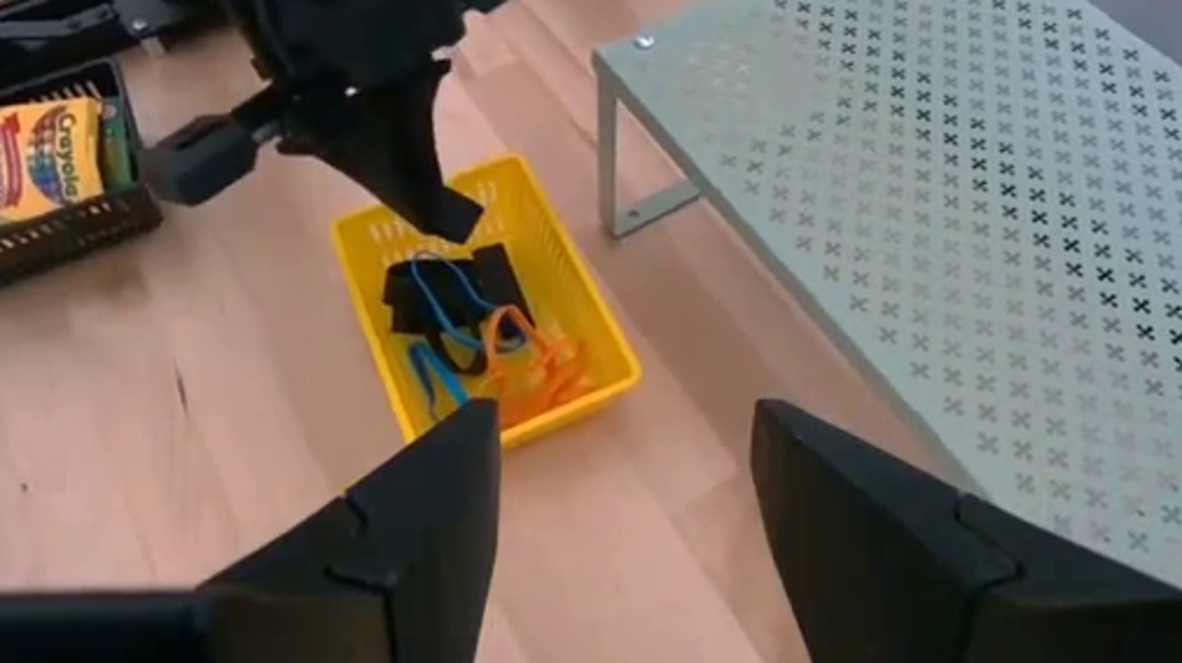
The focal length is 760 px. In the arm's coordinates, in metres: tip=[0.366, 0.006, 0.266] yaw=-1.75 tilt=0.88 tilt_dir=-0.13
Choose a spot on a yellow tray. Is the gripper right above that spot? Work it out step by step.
Yellow tray: pixel (377, 241)
Going straight down, the gripper lands at: (616, 645)
Offset right in the image ≈ -0.127 m
Offset up in the image ≈ 0.200 m
Image right, in the arm's axes = (cos(yaw), sin(yaw)) = (cos(-1.75), sin(-1.75)) = (-0.178, -0.984)
Image up, in the arm's axes = (-sin(yaw), cos(yaw)) = (0.984, -0.178)
Move = offset right × image right + offset up × image up = -0.127 × (-0.178, -0.984) + 0.200 × (0.984, -0.178) = (0.219, 0.089) m
Goal = tip + move = (0.366, 0.006) + (0.219, 0.089) = (0.585, 0.095) m
Length of the move = √(0.219² + 0.089²) = 0.236 m
Lined up (within 0.02 m)? 0.236 ≥ 0.02, so no
